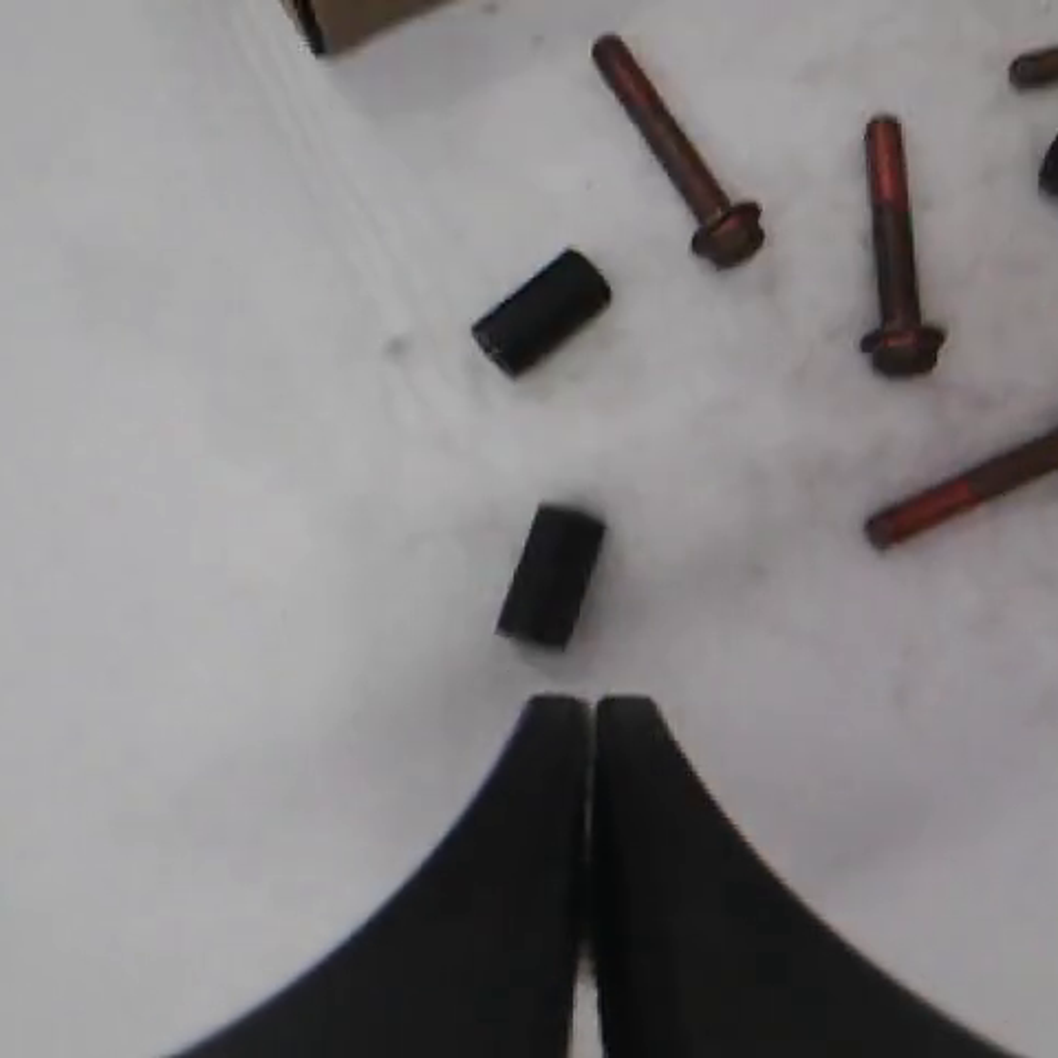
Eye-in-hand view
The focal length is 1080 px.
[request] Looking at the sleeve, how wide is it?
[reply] 0.018 m.
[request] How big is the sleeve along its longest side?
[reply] 0.037 m.
